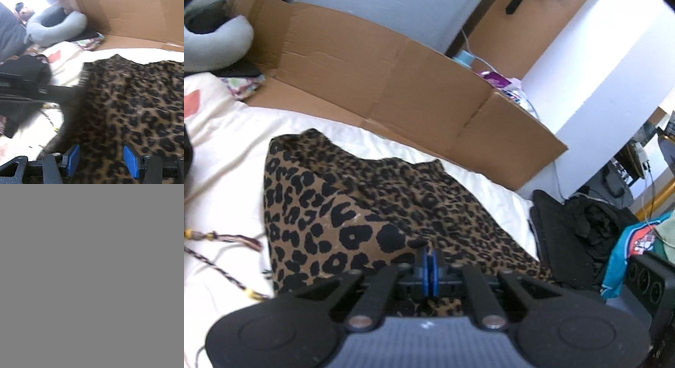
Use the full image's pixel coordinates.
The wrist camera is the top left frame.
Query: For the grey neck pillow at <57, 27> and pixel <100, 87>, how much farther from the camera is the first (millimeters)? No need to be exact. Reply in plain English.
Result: by 264 millimetres
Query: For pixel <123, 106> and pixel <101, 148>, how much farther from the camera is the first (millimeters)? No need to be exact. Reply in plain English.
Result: by 44 millimetres
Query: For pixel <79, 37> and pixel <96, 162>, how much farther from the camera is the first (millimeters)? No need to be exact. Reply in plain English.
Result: by 433 millimetres
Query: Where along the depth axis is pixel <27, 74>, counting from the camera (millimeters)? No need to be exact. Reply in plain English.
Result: The depth is 484 millimetres.
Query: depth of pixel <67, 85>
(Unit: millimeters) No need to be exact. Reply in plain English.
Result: Roughly 502 millimetres from the viewpoint.
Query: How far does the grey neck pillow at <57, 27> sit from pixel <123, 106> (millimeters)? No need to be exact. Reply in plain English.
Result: About 519 millimetres apart.
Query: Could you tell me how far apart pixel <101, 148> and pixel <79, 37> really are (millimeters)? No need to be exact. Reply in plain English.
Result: They're about 545 millimetres apart.
